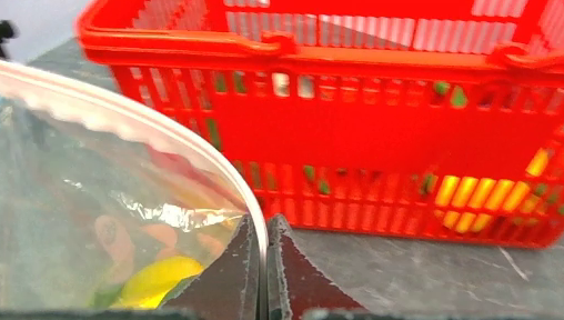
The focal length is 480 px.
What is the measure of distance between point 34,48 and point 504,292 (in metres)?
0.820

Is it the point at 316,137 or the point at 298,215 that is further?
the point at 298,215

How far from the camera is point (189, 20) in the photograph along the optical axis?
1.763ft

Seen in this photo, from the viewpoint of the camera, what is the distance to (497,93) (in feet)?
1.070

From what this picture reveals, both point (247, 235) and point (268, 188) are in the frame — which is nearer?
point (247, 235)

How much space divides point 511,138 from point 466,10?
27.7 centimetres

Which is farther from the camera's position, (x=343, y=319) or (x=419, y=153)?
(x=419, y=153)

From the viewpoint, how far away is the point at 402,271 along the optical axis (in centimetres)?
46.3

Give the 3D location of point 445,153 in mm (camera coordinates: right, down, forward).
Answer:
(129, -5, 382)

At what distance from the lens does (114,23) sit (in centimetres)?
37.1

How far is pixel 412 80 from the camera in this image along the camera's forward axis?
1.041ft

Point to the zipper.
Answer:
[134, 118]

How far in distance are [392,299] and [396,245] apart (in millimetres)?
63

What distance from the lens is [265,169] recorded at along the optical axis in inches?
16.77

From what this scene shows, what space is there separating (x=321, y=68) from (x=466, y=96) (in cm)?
10.5

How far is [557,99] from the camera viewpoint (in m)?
0.339

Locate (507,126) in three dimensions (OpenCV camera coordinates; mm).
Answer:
(164, -24, 352)

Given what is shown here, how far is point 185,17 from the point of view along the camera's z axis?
1.732ft
